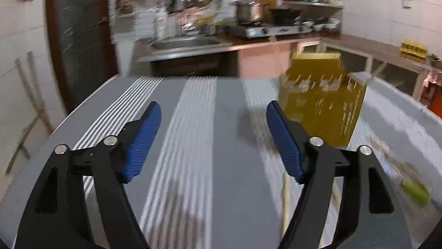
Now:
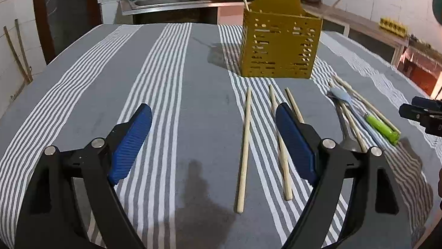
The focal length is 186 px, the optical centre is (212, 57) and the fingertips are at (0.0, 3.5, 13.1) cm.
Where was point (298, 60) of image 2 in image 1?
[339, 131]
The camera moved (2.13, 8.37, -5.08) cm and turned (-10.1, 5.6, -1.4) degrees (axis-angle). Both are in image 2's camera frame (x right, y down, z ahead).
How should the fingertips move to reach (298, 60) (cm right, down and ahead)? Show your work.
Match in image 1: (339, 131)
Lens distortion: too large to triangulate
Depth by eye ≈ 33.8 cm
Right of the camera ≈ 16.9 cm
Down from the camera ≈ 0.6 cm
From the fingertips = (right, down, depth) − fingertips = (16.9, 0.6, 33.8) − (0.0, 3.5, 13.1) = (16.9, -2.9, 20.7) cm
Between the fingers? no
